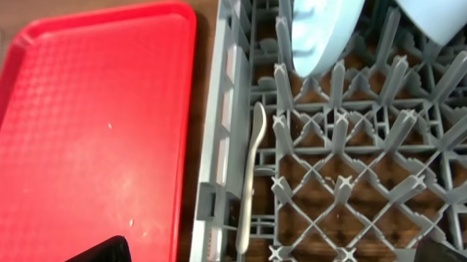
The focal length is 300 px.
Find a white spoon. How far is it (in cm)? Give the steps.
Location: (250, 176)
Opposite edges: (241, 255), (262, 104)
Span in pixels = sqrt((262 - 241)^2 + (255 - 104)^2) = 152 px
Actual span: about 15.5 cm
Distance from the camera = focal length * actual span / span in pixels = 300 * 15.5 / 152 = 30.6 cm
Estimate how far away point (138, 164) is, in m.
0.361
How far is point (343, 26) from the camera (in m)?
0.205
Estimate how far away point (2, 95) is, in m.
0.429
